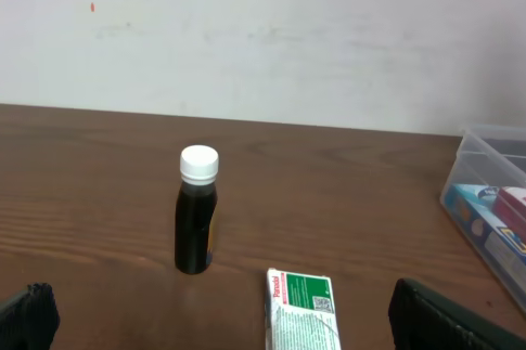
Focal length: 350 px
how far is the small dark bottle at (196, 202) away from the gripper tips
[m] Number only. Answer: 0.185
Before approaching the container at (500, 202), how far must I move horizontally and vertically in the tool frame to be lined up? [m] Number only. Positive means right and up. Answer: +0.281, -0.104
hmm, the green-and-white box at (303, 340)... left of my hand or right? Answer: right
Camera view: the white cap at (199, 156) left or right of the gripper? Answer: left
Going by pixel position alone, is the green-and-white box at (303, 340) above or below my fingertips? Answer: below
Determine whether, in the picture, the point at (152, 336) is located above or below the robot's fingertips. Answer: below
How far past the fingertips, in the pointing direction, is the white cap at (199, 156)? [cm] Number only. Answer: 17.8
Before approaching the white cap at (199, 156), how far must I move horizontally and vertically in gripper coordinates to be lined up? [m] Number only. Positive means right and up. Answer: -0.012, -0.035
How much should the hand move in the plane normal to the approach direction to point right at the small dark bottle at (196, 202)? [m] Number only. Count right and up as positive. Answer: -0.014, -0.071
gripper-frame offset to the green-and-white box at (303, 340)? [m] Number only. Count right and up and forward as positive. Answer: +0.059, -0.130, +0.090
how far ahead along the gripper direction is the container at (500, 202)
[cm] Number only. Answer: 22.6
